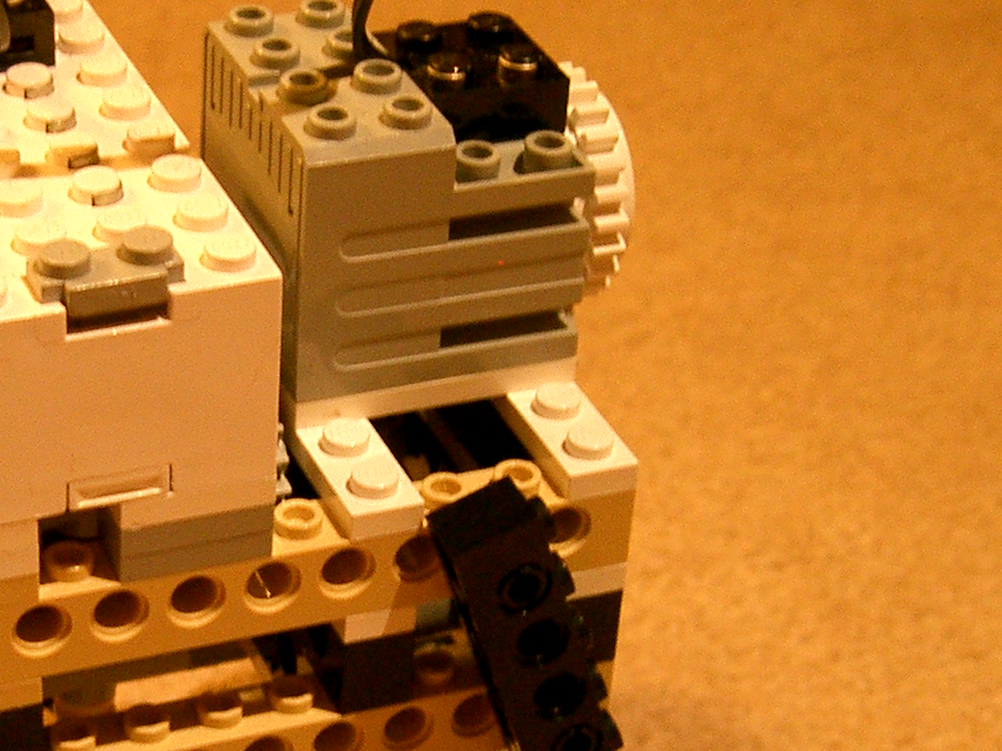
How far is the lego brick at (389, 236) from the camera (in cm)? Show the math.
Edge pixels: (314, 0), (314, 422)
Real size ≈ 4.5 cm
Size in the image = 422 − 0 = 422 px
Focal length ≈ 2740 px
Distance = focal length × real size / size in the image = 2740 × 4.5 / 422 = 29.2 cm
